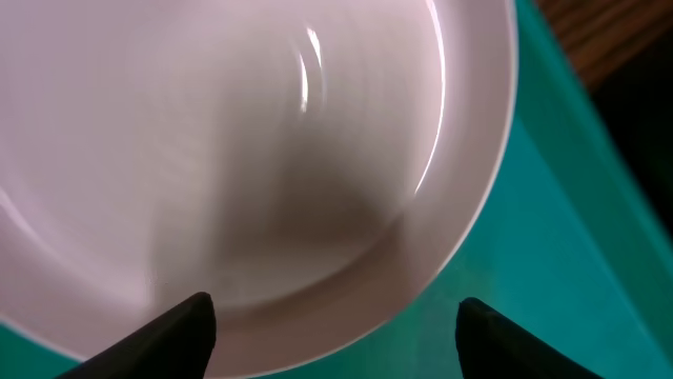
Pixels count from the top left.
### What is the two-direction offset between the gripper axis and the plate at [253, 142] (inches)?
left by 1.1 in; up by 1.4 in

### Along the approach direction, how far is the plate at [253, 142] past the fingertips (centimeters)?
4.3 cm

